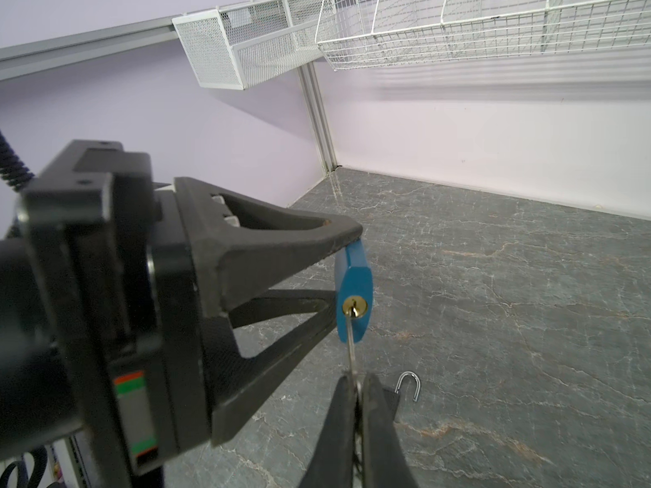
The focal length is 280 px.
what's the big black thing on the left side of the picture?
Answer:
it's a robot gripper with two open-framed fingers.
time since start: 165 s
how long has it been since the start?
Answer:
it's been 165 seconds since the start.
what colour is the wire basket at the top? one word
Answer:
white
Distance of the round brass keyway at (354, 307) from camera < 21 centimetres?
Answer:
Yep.
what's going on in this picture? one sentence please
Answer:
a black robot gripper is holding a blue padlock with its keyhole facing the camera, while a thin metal piece held by the camera's own gripper reaches toward it over a grey marbled surface.
